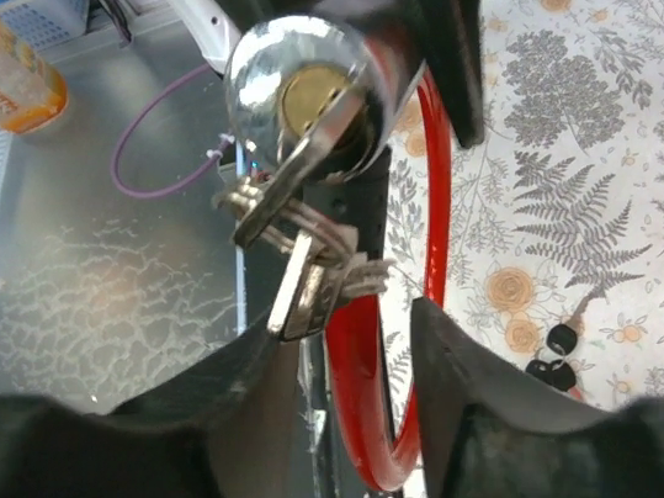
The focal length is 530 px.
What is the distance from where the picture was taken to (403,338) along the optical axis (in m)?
0.458

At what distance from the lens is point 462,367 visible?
90mm

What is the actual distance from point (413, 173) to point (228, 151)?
0.217 m

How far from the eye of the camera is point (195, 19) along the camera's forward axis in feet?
1.345

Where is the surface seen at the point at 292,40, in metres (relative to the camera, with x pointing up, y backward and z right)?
(0.031, -0.078, -0.006)

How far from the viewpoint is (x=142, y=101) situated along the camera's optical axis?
2.257 feet

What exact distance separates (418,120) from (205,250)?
0.849ft

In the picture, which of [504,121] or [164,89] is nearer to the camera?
[504,121]

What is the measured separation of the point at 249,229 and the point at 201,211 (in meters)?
0.521

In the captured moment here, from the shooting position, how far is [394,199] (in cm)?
51.6

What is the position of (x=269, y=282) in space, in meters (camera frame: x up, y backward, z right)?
(-0.032, -0.519, -0.060)

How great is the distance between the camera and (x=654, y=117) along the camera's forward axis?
1.525 ft

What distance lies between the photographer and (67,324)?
1.902 ft

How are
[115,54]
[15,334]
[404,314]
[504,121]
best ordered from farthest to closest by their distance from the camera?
[115,54]
[15,334]
[504,121]
[404,314]

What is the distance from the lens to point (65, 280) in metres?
0.605

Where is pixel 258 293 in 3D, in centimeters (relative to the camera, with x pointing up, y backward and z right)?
(-4.3, -51.8, -7.0)

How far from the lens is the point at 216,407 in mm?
74

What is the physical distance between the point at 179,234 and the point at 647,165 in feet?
1.516

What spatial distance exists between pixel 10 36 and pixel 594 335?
28.02 inches

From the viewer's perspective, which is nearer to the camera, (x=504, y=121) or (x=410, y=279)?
(x=410, y=279)

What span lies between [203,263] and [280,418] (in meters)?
0.462

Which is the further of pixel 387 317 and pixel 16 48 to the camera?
pixel 16 48

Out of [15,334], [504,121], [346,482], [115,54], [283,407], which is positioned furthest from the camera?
[115,54]
